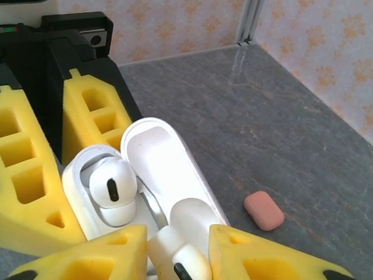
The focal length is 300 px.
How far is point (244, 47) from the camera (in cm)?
82.7
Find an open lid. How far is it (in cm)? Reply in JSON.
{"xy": [160, 163], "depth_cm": 10.3}
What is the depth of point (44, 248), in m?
0.100
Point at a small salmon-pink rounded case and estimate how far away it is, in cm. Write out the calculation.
Pixel: (264, 210)
Opposite edges: (251, 193), (276, 228)
Size in the image = √((276 − 251)² + (228 − 193)²) = 43 px
Physical size ≈ 6.1 cm
Depth = focal length × physical size ÷ size in the image = 300 × 6.1 ÷ 43 = 42.6 cm
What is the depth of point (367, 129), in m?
0.625
